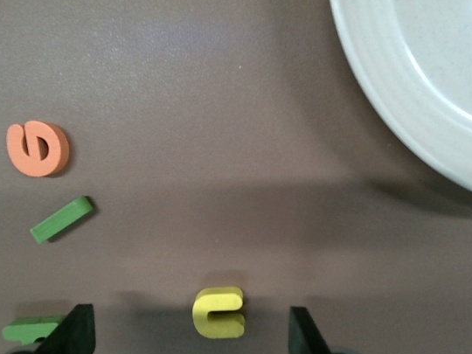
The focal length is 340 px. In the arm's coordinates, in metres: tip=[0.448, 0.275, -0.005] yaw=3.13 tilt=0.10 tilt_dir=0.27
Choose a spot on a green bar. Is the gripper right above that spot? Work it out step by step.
Green bar: pixel (76, 209)
Where the gripper would land: (194, 315)
Error right in the picture: about -0.054 m
Error up in the picture: about 0.053 m
Picture right, in the arm's axes = (cos(yaw), sin(yaw)) = (cos(3.13), sin(3.13)) = (-1.000, 0.012)
Picture up, in the arm's axes = (-sin(yaw), cos(yaw)) = (-0.012, -1.000)
Move = error right * picture right + error up * picture up = -0.054 * (-1.000, 0.012) + 0.053 * (-0.012, -1.000) = (0.053, -0.054) m
Goal = tip + move = (0.448, 0.275) + (0.053, -0.054) = (0.501, 0.221) m
Length of the move = sqrt(0.053^2 + (-0.054)^2) = 0.076 m
Lined up (within 0.02 m)? 0.076 >= 0.02, so no
